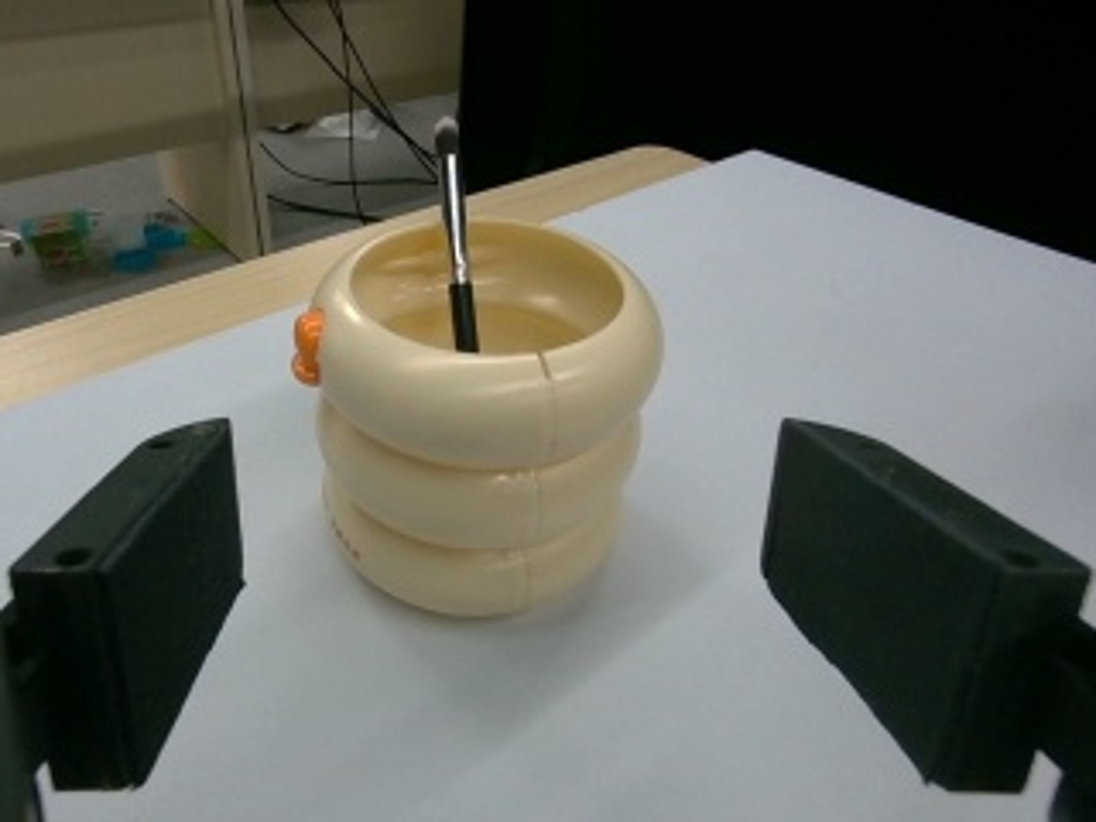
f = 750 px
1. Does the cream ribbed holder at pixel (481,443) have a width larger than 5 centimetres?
yep
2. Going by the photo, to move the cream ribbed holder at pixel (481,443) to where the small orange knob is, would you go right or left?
left
